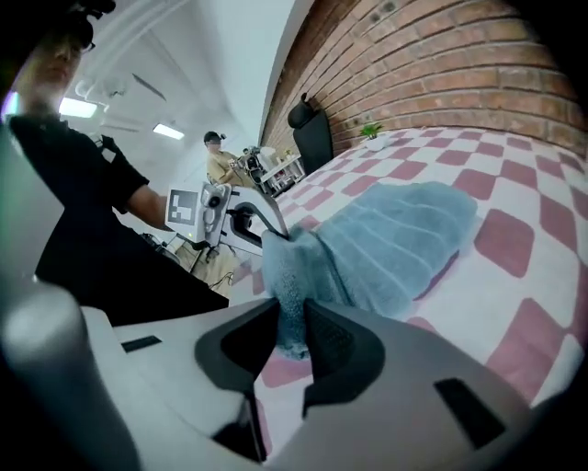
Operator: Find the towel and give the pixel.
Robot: 394,244
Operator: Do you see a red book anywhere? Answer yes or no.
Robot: no
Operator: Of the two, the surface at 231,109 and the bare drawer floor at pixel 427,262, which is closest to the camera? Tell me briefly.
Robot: I don't see any bare drawer floor in this image.
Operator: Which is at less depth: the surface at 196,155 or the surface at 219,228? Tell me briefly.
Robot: Closer: the surface at 219,228
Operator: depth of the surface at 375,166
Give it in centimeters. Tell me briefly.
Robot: Roughly 31.5 cm from the viewpoint.
